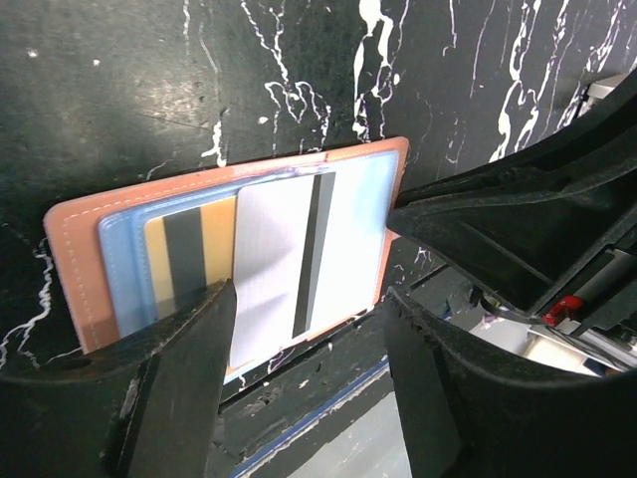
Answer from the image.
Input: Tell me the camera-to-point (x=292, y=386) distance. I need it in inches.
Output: I'd estimate 9.5 inches.
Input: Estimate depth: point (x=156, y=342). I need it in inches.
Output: Around 3.5 inches.
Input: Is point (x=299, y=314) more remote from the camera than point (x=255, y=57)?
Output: yes
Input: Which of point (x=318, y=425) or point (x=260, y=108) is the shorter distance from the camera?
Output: Closer: point (x=260, y=108)
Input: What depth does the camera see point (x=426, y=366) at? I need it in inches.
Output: About 3.5 inches from the camera.
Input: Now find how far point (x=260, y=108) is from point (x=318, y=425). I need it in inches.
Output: approx 9.3 inches
